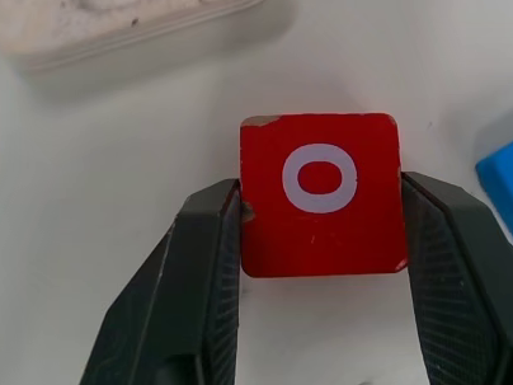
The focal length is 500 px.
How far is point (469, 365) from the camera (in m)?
0.07
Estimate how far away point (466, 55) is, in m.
0.13
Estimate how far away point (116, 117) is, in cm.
11.6
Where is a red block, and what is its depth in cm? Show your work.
Pixel: (321, 196)
Opposite edges: (319, 115), (325, 275)
Apparent size = √((325 - 319)² + (275 - 115)²) = 160 px
Actual size ≈ 3.1 cm
Distance = focal length · actual size / apparent size = 500 · 3.1 / 160 = 9.7 cm
